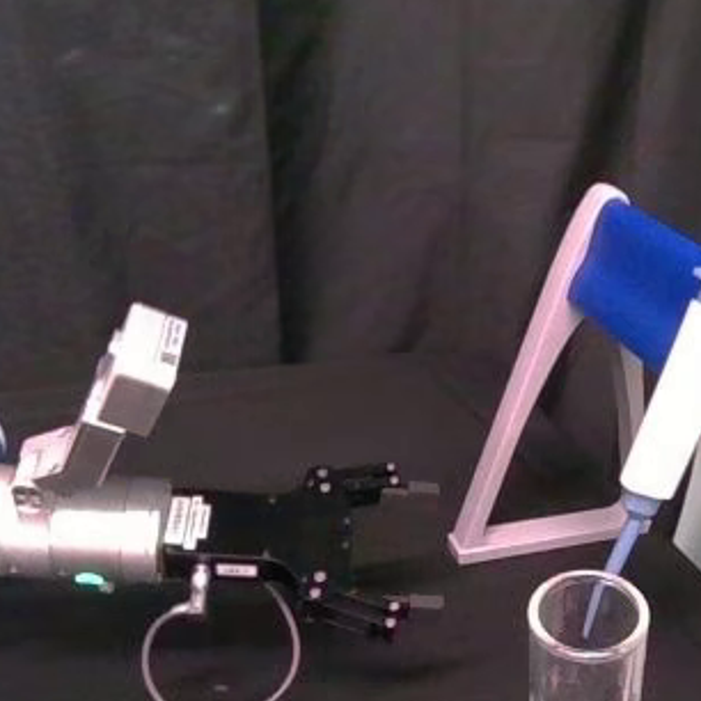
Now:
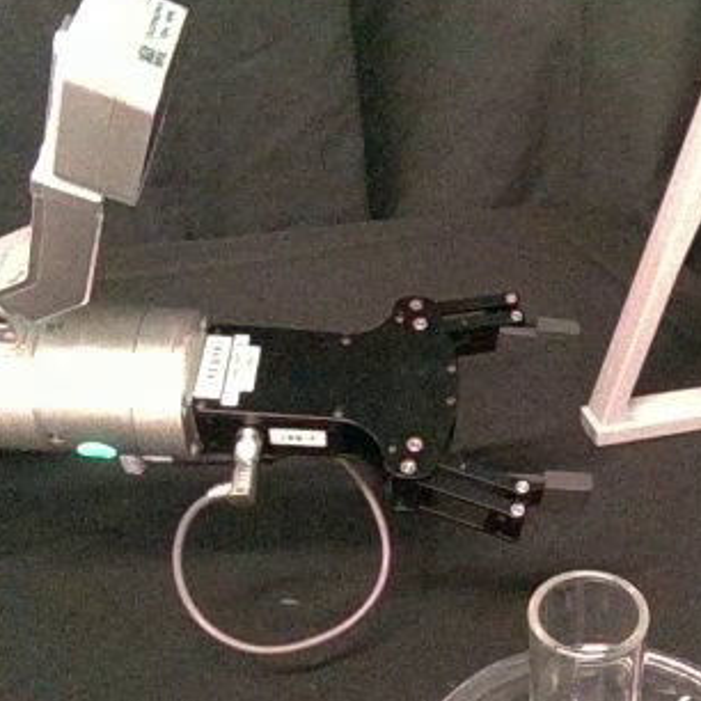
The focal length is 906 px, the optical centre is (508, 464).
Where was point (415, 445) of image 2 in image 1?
[320, 577]
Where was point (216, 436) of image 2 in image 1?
[177, 569]
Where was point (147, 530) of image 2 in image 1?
[106, 630]
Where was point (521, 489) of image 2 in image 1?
[393, 607]
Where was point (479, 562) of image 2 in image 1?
[364, 658]
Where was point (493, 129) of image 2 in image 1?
[387, 293]
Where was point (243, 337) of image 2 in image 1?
[198, 498]
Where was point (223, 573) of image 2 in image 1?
[172, 666]
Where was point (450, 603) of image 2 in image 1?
[342, 688]
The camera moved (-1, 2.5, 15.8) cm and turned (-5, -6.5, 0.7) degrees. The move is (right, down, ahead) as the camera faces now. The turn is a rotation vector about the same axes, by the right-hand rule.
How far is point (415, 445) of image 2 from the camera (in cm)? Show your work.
Match in image 1: (320, 577)
Lens distortion: small
With the camera's turn undone = (320, 577) rotated by (5, 6.5, -0.7) degrees = (427, 498)
Shift in y = 498 − 445 = 53 px
Pixels from centre = 498 − 464 = 34 px
Depth = (focal length × move down − pixels from centre × move ahead) / shift = (906 × 2.5 − 34 × 15.8) / 53 = (2265 − 537.2) / 53 = 1727.8 / 53 = 32.6 cm
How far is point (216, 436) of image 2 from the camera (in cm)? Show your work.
Match in image 1: (177, 569)
Lens distortion: small
With the camera's turn undone = (177, 569) rotated by (5, 6.5, -0.7) degrees = (292, 490)
Shift in x = 292 − 216 = 76 px
Pixels from centre = 292 − 508 = -216 px
Depth = (focal length × move right − pixels from centre × move ahead) / shift = (906 × (-1) − (-216) × 15.8) / 76 = (-906 − (-3412.8)) / 76 = 2506.8 / 76 = 33.0 cm
